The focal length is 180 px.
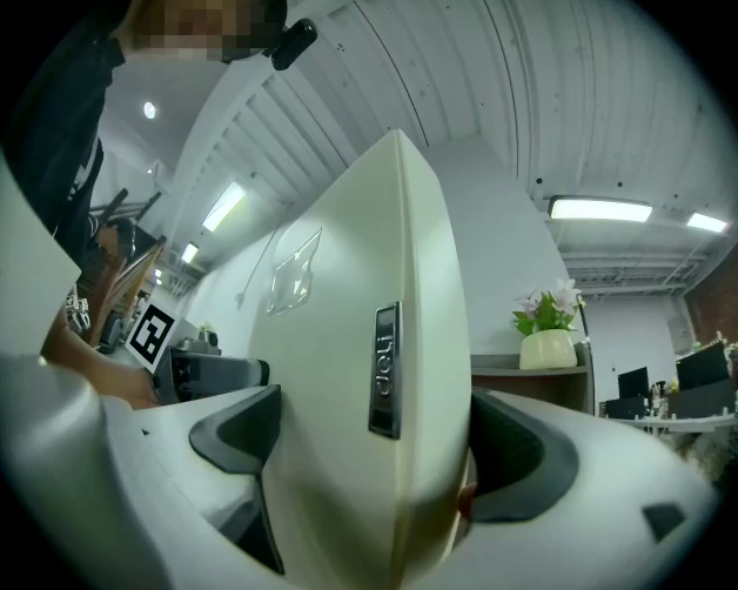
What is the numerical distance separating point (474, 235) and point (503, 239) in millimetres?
111

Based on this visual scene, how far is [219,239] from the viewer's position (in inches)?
101.00

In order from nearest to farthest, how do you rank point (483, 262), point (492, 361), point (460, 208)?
point (492, 361), point (483, 262), point (460, 208)

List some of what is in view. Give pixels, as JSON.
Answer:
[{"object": "case", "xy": [370, 384]}]

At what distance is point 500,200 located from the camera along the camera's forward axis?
615mm

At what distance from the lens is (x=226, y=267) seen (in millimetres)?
2217

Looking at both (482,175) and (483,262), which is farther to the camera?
(482,175)

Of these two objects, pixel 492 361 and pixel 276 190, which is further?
pixel 276 190

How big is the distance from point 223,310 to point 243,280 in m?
0.376

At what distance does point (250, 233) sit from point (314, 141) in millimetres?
1695

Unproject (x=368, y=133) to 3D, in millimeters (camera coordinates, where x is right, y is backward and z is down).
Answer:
(-7, -1143, -1303)

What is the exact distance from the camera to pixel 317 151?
4.314 ft

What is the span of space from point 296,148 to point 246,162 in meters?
0.651

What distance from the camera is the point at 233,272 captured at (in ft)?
6.114

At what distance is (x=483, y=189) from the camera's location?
687 millimetres

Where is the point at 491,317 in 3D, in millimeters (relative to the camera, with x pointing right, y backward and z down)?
(354, -450, 66)

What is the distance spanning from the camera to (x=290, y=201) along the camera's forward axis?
1856 millimetres

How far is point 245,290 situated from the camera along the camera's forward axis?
4.510 ft
